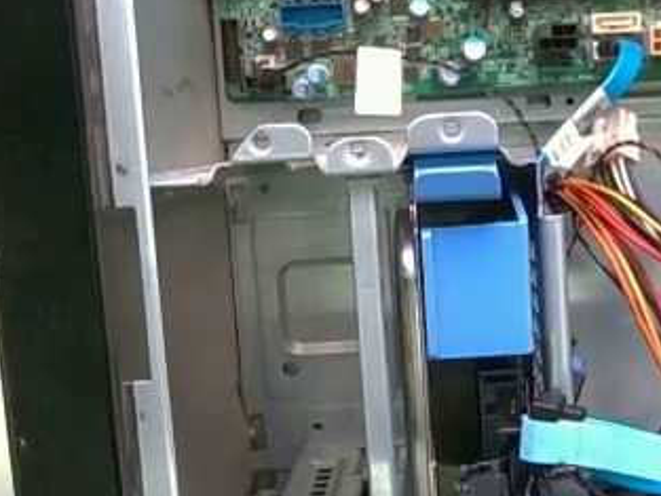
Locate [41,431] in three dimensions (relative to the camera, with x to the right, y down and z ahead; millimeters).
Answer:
(-51, 33, 160)

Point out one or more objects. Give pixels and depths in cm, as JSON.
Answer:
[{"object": "disk", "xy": [476, 290], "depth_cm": 16.5}]

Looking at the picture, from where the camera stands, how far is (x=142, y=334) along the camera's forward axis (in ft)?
0.540

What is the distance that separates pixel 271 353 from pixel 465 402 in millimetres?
171

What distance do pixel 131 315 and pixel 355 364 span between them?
0.180 meters

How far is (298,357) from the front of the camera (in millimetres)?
335

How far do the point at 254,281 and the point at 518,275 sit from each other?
0.601 ft

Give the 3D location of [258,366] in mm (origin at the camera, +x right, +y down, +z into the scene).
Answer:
(-27, 46, 337)

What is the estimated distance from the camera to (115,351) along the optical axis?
160mm

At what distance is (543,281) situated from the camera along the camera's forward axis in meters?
0.173

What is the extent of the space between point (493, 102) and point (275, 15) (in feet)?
0.279

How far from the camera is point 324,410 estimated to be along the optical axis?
33.6cm

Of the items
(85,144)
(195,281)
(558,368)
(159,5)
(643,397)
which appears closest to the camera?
(85,144)

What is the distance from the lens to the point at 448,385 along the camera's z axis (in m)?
0.173

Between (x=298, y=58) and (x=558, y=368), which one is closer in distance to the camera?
(x=558, y=368)

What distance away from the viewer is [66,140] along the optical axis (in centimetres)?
15.3

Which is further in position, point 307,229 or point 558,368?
point 307,229

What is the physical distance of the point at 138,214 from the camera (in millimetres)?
161
